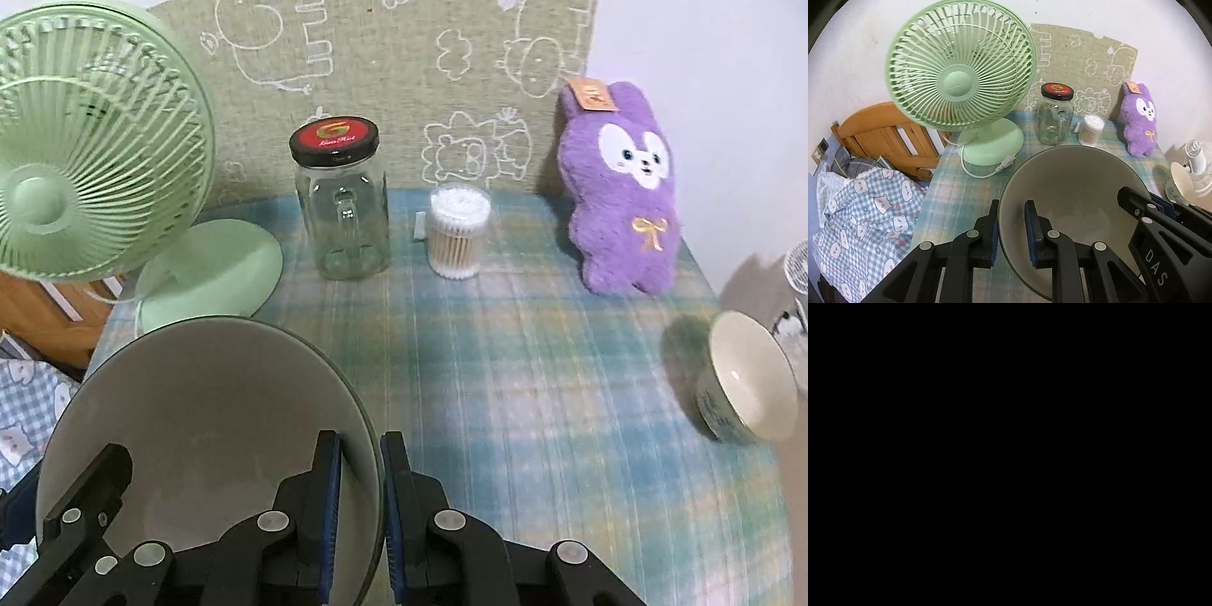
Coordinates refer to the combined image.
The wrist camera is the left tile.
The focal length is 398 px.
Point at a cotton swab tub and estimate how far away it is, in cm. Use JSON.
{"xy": [457, 229], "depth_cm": 31.6}
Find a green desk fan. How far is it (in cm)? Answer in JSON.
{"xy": [70, 160], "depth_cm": 15.2}
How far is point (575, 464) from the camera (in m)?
0.252
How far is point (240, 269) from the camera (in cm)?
37.5
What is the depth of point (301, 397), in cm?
13.2
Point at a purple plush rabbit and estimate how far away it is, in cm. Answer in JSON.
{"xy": [623, 190], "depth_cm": 28.0}
